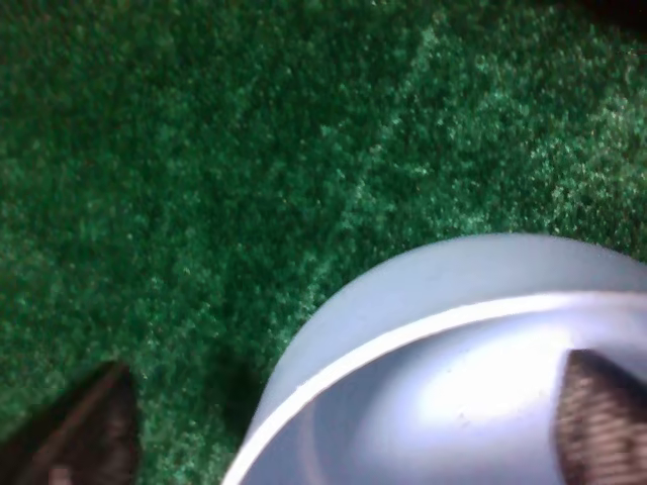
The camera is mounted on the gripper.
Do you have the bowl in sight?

Yes

